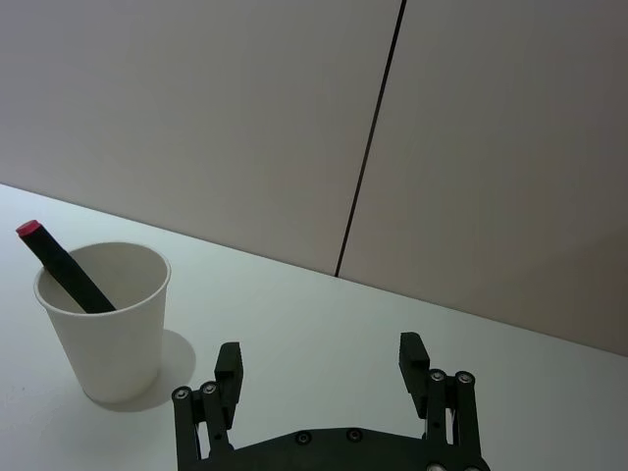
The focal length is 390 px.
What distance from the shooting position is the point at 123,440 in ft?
0.975

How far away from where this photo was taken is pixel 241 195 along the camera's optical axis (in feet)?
1.592

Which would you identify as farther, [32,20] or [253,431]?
[32,20]

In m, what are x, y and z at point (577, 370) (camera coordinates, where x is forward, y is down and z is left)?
(0.443, 0.156, -0.308)

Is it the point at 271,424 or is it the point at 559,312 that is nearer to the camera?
the point at 271,424

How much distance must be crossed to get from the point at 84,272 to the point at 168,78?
0.807ft

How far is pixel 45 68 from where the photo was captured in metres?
0.455

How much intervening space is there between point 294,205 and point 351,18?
0.693 ft

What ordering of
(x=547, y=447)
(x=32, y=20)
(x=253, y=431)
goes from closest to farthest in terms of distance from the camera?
(x=253, y=431) < (x=547, y=447) < (x=32, y=20)

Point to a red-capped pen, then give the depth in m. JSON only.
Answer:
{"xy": [59, 262], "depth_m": 0.275}

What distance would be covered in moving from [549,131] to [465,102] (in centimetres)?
8.4

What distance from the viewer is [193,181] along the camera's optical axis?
1.609 feet

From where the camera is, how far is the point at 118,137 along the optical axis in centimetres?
48.3

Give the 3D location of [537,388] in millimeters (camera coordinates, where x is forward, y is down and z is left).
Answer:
(412, 164, -243)

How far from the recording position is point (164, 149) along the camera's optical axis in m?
0.477

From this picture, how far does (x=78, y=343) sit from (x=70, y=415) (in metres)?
0.087

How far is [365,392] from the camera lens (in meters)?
0.373

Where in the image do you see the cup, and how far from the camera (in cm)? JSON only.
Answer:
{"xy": [102, 333], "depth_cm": 25.9}

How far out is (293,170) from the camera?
0.452 metres
